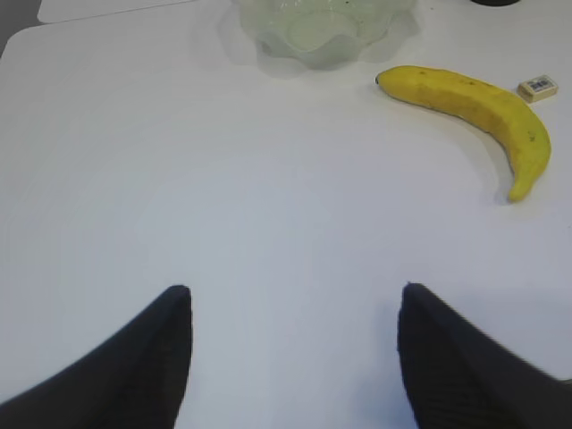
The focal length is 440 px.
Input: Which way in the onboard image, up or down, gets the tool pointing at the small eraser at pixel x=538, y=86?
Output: up
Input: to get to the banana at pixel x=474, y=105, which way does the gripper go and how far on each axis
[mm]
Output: 177 mm right, 3 mm up and 333 mm forward
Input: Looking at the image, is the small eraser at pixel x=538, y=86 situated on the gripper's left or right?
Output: right
